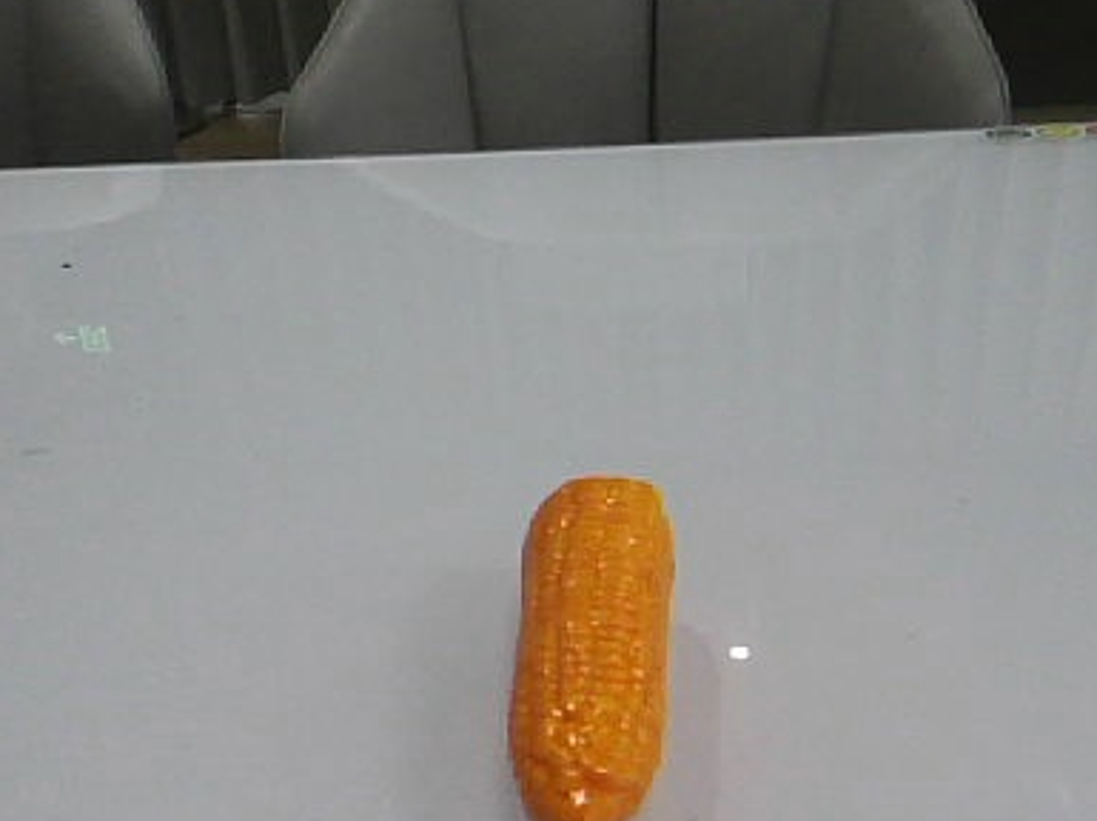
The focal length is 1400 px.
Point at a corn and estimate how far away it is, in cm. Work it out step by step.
Position in the image: (591, 694)
Edge pixels: (519, 654), (664, 662)
Size in the image = √((664 − 519)² + (662 − 654)²) = 145 px
Real size ≈ 3.7 cm
Depth = focal length × real size / size in the image = 1400 × 3.7 / 145 = 35.7 cm
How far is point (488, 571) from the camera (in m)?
0.459
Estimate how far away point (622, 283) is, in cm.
67.2
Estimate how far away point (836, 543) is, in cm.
46.3
